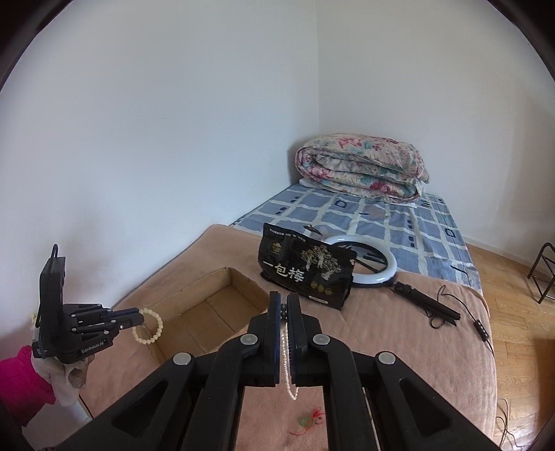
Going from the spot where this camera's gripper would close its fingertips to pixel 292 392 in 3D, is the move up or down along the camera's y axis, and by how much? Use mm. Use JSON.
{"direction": "down", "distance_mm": 222}

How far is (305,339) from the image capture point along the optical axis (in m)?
0.08

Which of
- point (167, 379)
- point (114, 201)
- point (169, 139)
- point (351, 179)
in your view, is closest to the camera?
point (167, 379)

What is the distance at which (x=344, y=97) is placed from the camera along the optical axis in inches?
48.32

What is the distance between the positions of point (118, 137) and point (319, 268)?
0.58m

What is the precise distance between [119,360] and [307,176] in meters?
1.18

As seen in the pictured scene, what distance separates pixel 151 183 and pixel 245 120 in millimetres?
470

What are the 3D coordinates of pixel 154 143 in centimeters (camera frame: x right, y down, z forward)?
(-33.8, -26.6, 46.4)

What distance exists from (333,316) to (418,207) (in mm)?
946

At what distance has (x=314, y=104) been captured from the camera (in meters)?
1.28

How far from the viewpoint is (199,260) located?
2.059 ft

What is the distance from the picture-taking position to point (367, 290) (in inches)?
20.20

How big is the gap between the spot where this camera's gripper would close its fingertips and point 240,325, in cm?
34.2

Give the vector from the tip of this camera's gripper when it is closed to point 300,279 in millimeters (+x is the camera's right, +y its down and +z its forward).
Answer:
(49, 53, 363)

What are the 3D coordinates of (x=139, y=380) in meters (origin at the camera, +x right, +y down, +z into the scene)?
(-0.280, 0.280, 0.293)

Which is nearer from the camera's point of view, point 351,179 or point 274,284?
point 274,284

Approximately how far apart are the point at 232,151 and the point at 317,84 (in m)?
1.02

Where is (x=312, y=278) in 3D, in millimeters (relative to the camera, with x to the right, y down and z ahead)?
(76, 84, 477)

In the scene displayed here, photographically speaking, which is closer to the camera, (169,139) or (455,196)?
(169,139)

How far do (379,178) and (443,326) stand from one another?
871 mm

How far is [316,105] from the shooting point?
1319mm

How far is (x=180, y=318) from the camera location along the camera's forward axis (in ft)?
1.43

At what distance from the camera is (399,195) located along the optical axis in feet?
3.26

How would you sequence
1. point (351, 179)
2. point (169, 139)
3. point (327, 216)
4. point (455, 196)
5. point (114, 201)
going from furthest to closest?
1. point (455, 196)
2. point (351, 179)
3. point (327, 216)
4. point (169, 139)
5. point (114, 201)

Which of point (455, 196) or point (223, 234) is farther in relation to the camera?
point (455, 196)

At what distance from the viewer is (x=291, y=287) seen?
1.675ft

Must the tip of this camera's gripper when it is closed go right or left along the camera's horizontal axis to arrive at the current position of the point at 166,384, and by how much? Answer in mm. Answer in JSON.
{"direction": "left", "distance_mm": 39}
